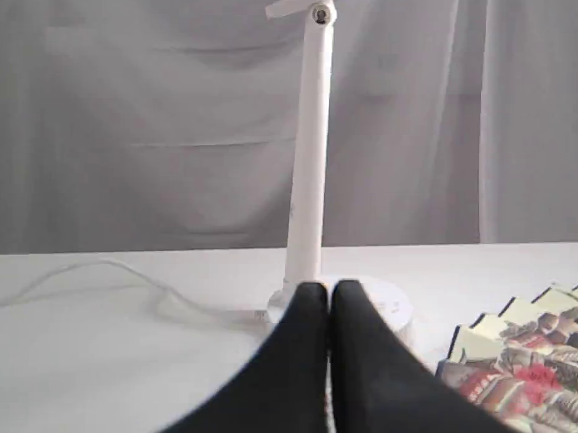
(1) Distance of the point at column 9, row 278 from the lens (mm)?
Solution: Approximately 711 mm
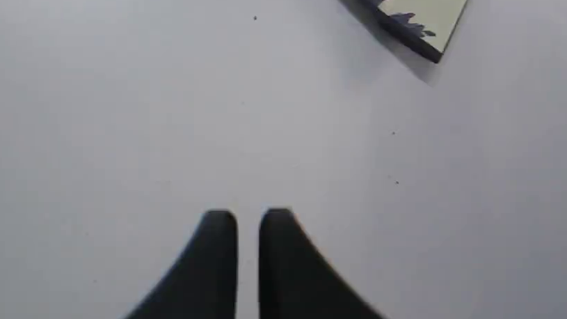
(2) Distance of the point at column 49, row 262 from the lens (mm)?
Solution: Approximately 204 mm
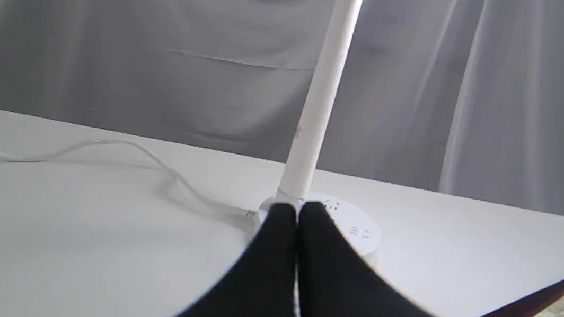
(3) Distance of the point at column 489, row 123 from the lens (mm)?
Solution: Approximately 1426 mm
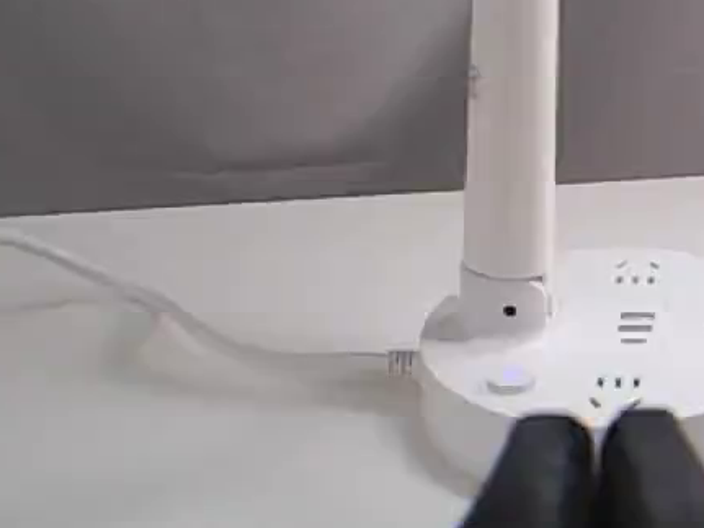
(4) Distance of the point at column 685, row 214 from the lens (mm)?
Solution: Approximately 705 mm
